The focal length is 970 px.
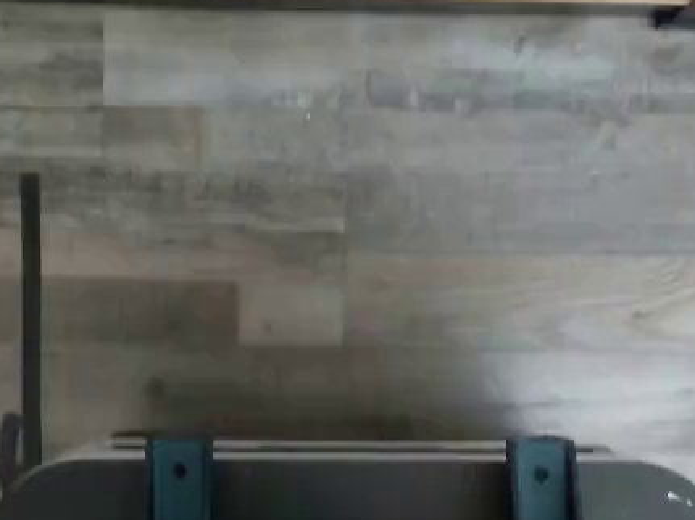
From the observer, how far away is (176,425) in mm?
965

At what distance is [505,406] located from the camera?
3.212 ft

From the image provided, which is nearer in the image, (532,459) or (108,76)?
(532,459)

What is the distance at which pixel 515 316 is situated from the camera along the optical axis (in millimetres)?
984

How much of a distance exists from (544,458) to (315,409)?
38.3 centimetres

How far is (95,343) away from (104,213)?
0.431ft

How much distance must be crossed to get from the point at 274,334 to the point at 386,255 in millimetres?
137

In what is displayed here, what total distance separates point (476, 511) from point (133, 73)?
22.44 inches

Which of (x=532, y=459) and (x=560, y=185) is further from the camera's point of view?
(x=560, y=185)

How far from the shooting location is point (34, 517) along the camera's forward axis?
0.644m

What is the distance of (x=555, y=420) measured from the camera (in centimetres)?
98.1

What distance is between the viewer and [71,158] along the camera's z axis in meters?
0.971

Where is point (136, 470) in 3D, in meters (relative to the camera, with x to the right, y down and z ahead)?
(-0.142, 0.141, 0.642)

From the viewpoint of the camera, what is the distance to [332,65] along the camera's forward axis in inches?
38.86

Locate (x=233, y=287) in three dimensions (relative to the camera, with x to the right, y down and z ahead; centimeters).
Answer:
(-11.5, 2.7, 97.2)

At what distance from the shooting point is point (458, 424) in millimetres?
976

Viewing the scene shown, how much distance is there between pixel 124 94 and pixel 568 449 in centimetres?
58.3

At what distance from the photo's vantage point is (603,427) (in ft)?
3.228

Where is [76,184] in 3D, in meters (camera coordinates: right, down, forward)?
(-0.272, -0.076, 0.970)

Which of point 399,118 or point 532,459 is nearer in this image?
point 532,459

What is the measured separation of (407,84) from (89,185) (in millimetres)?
335
